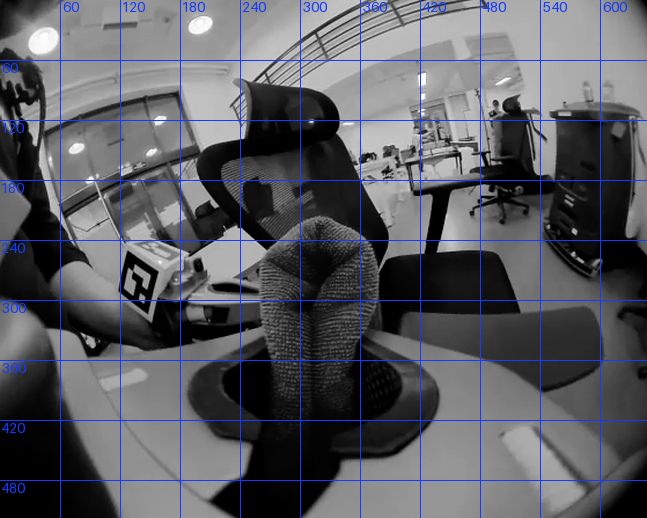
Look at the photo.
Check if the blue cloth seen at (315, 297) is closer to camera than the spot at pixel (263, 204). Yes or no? yes
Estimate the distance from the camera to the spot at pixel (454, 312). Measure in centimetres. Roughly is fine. around 43 centimeters
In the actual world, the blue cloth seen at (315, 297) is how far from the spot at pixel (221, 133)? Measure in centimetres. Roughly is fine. around 567 centimeters
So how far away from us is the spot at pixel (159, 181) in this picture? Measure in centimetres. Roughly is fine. around 287 centimeters
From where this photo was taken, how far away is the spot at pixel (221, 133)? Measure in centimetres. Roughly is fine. around 363 centimeters
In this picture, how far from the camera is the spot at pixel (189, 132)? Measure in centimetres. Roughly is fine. around 318 centimeters
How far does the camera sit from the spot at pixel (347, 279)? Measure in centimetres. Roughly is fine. around 6 centimeters
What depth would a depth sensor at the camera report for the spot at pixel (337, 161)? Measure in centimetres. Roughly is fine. around 50 centimeters
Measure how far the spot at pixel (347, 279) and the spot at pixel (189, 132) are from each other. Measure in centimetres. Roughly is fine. around 578 centimeters
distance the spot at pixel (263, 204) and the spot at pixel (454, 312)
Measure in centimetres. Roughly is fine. around 56 centimeters
